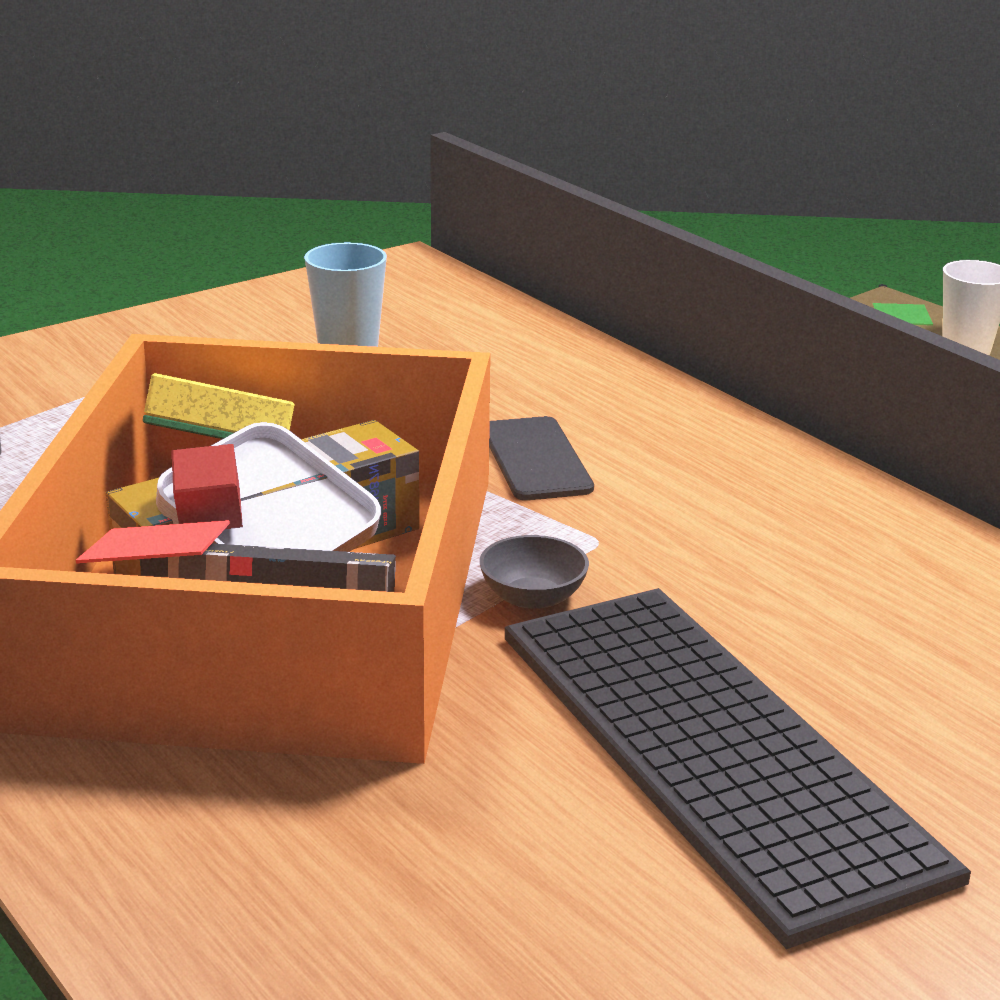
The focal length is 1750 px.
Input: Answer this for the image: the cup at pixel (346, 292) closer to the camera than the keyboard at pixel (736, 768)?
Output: No
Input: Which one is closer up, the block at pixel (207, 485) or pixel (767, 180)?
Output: The block at pixel (207, 485) and pixel (767, 180) differ in depth, and the closer of them is the block at pixel (207, 485).
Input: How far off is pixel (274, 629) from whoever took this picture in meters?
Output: From where the picture was taken, pixel (274, 629) is about 1.10m away.
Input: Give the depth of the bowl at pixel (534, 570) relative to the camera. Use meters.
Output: The bowl at pixel (534, 570) appears at a camera distance of 1.35m.
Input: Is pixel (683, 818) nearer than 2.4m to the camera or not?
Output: Yes
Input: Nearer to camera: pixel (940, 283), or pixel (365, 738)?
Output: Between pixel (940, 283) and pixel (365, 738), the lens is nearest to pixel (365, 738).
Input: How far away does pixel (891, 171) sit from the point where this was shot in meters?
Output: The distance between the lens and pixel (891, 171) is 4.85m.
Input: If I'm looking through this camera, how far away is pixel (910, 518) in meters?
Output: Pixel (910, 518) appears at a camera distance of 1.44m.
